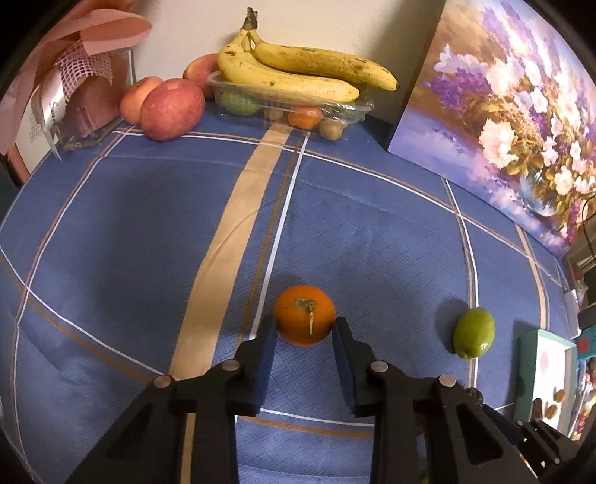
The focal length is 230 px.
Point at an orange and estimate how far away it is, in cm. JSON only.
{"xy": [303, 311], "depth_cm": 11.5}
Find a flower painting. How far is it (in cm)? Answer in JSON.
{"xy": [458, 128], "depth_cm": 20.1}
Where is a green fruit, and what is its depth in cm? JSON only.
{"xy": [475, 330], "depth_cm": 13.4}
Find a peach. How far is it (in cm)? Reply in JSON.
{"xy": [172, 108], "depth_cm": 16.3}
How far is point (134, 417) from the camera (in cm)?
4.4
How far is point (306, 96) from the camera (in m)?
0.189
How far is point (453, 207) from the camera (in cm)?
23.0
